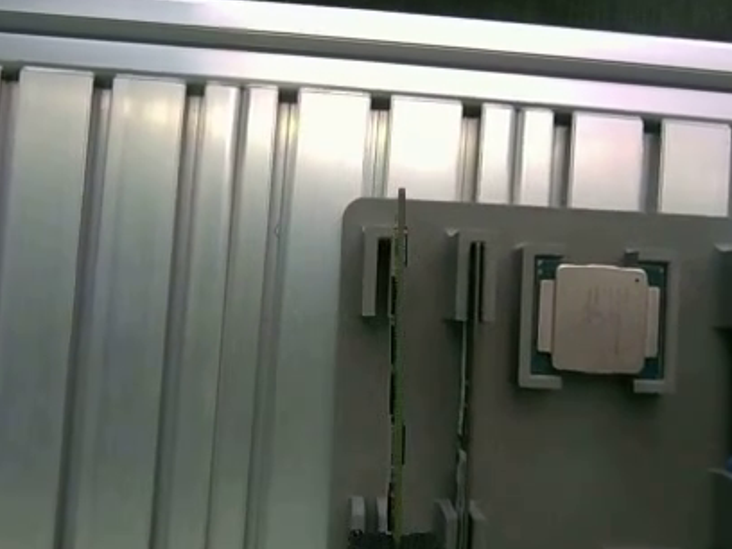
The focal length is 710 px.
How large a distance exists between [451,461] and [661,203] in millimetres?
144

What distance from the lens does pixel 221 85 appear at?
0.304 metres

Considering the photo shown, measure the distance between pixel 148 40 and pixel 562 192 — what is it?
19.4 cm

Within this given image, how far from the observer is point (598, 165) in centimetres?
30.8

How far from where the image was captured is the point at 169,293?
0.297m

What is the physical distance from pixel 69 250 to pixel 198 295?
0.189 ft

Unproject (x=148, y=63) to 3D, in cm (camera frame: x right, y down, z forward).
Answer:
(-9.3, -9.0, 30.2)

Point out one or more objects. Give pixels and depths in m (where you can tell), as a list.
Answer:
- processor chip (600,318): 0.284 m
- grey holder tray (596,479): 0.293 m
- ram (399,372)

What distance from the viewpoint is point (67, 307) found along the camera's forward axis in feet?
0.967

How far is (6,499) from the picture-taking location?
0.949 ft

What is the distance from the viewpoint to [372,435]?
29.2 cm

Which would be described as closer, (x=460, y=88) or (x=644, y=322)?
(x=644, y=322)

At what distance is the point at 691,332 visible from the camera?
0.979 feet

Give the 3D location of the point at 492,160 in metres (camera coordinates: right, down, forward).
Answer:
(0.055, -0.049, 0.307)

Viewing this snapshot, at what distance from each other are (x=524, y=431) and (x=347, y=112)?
15.4cm

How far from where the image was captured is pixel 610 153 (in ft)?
1.013
